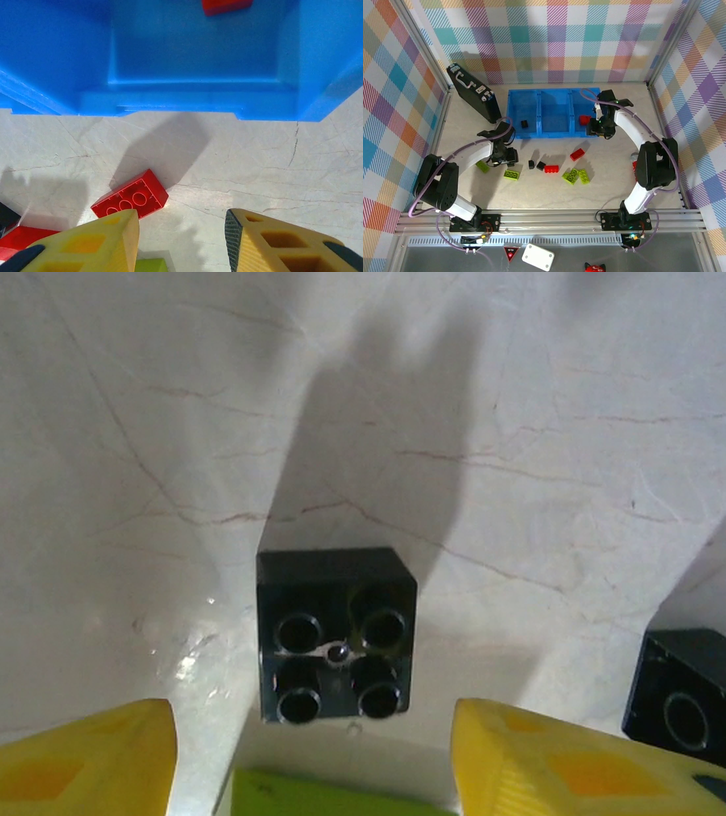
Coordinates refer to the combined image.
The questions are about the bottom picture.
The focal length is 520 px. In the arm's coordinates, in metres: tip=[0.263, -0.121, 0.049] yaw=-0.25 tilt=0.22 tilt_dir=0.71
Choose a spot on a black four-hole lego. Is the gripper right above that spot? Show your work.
Black four-hole lego: pixel (336, 653)
Spot straight below the gripper: (305, 690)
Offset right in the image: about 0.007 m
Offset up in the image: about 0.006 m
Image right, in the arm's axes = (cos(yaw), sin(yaw)) = (cos(-0.25), sin(-0.25)) = (0.969, -0.247)
Image up, in the arm's axes = (-sin(yaw), cos(yaw)) = (0.247, 0.969)
Move = offset right * image right + offset up * image up = 0.007 * (0.969, -0.247) + 0.006 * (0.247, 0.969) = (0.008, 0.004) m
Target = tip + move = (0.263, -0.121) + (0.008, 0.004) = (0.271, -0.117) m
Distance to move = sqrt(0.008^2 + 0.004^2) = 0.009 m
Lined up (within 0.02 m)? 0.009 < 0.02, so yes
